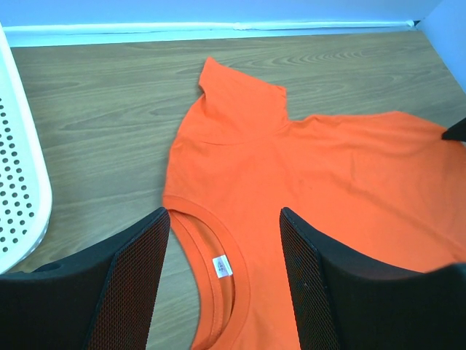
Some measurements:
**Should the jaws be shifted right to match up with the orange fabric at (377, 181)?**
yes

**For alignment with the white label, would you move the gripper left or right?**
left

